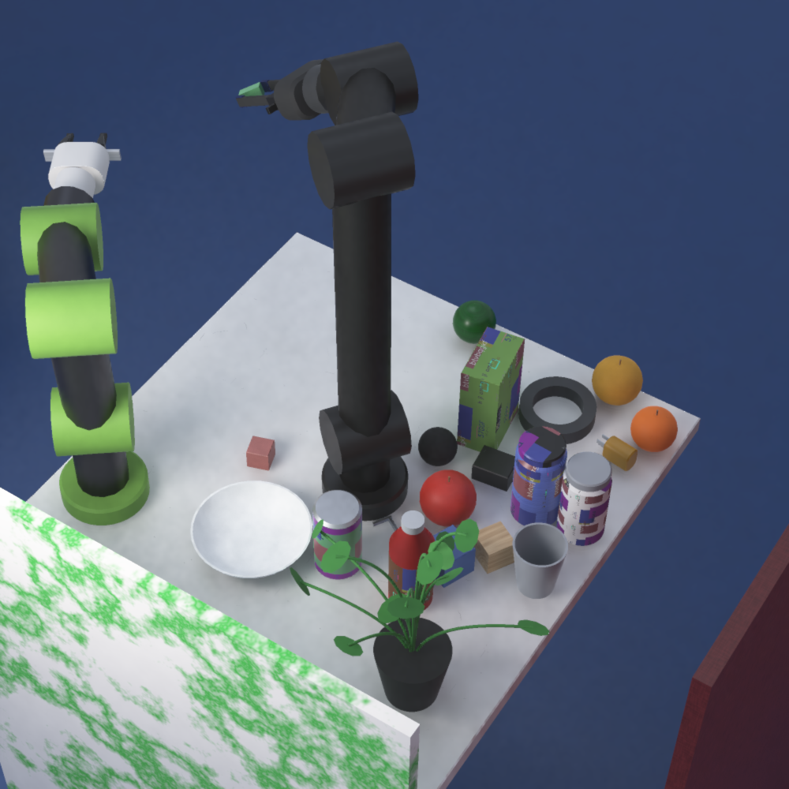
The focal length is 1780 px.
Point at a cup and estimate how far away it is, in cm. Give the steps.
Location: (538, 559)
Edge pixels: (538, 522), (545, 597)
Span in the image = sqrt((545 - 538)^2 + (597 - 522)^2) = 75 px
Real span ≈ 10.3 cm
Distance from the camera = focal length * real span / span in the image = 1780 * 10.3 / 75 = 244.5 cm
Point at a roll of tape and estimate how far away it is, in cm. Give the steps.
Location: (562, 390)
Edge pixels: (521, 395), (594, 419)
Span in the image = sqrt((594 - 521)^2 + (419 - 395)^2) = 77 px
Real span ≈ 11.4 cm
Distance from the camera = focal length * real span / span in the image = 1780 * 11.4 / 77 = 263.5 cm
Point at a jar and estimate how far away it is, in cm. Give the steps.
Location: (538, 476)
Edge pixels: (514, 474), (562, 478)
Span in the image = sqrt((562 - 514)^2 + (478 - 474)^2) = 48 px
Real span ≈ 6.5 cm
Distance from the camera = focal length * real span / span in the image = 1780 * 6.5 / 48 = 241.0 cm
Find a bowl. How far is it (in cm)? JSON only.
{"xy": [251, 529], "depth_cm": 248.4}
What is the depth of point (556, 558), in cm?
240.8
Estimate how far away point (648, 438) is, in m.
2.55
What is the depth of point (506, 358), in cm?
250.1
